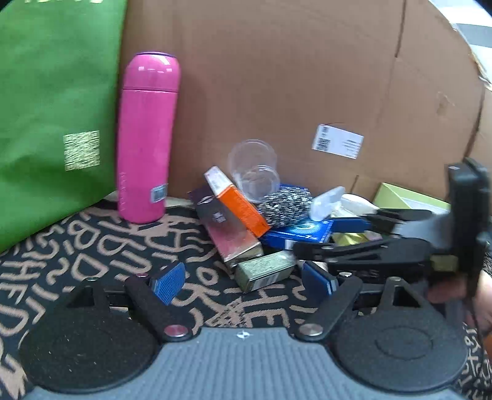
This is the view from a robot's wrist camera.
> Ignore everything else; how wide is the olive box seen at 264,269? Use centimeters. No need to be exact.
3 cm
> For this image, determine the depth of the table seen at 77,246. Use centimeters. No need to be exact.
19 cm
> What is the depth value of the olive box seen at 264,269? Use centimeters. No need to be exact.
21 cm
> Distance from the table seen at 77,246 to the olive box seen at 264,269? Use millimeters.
199 mm
